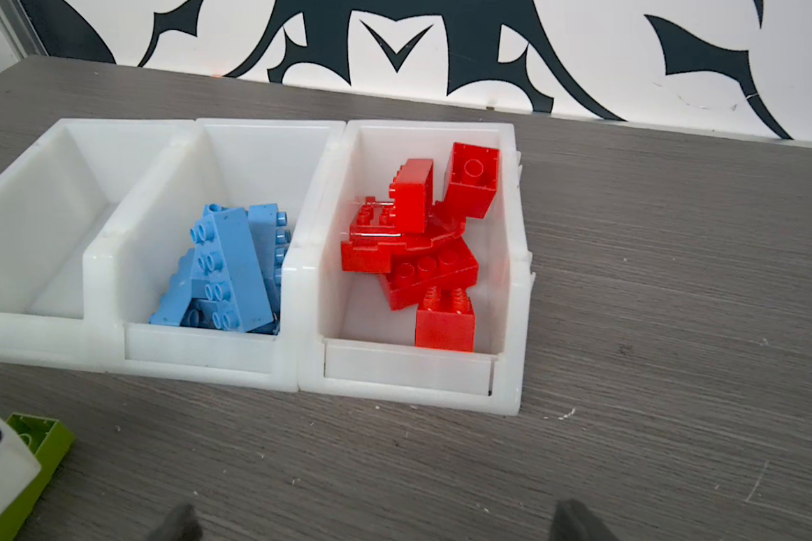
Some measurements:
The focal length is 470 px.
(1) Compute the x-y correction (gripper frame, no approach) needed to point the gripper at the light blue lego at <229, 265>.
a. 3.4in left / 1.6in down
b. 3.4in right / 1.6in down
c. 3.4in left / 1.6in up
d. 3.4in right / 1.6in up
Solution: a. 3.4in left / 1.6in down
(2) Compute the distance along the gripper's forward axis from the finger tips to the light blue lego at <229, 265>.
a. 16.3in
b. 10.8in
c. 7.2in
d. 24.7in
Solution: c. 7.2in
